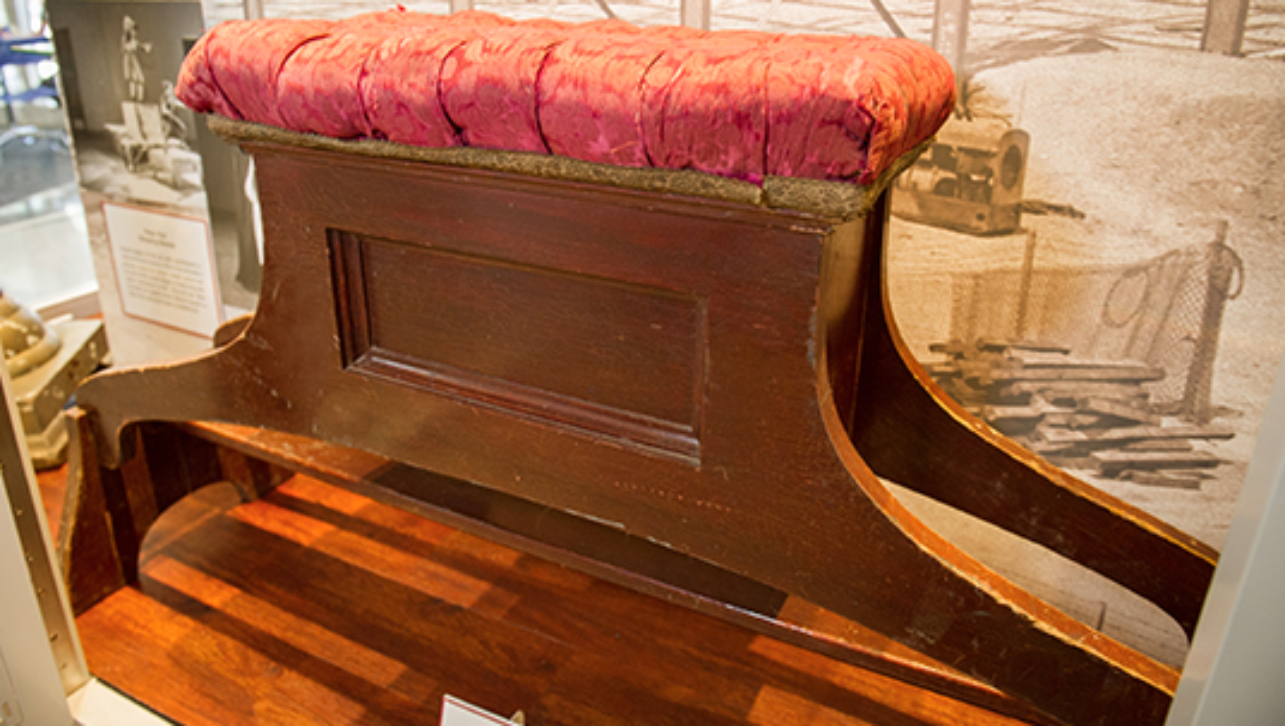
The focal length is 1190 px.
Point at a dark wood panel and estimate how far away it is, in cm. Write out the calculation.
Pixel: (523, 339)
Edges: (336, 291), (701, 386)
Apparent size = √((701 − 336)² + (386 − 291)²) = 377 px
Actual size ≈ 28.3 cm
Depth = focal length × actual size / apparent size = 1190 × 28.3 / 377 = 89.3 cm
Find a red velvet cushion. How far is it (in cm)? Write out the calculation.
Pixel: (581, 89)
Edges: (185, 68), (948, 111)
Apparent size = √((948 − 185)² + (111 − 68)²) = 764 px
Actual size ≈ 50.3 cm
Depth = focal length × actual size / apparent size = 1190 × 50.3 / 764 = 78.3 cm
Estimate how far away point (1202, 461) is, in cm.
118.5
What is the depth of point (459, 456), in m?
0.948
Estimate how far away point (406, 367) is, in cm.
96.2
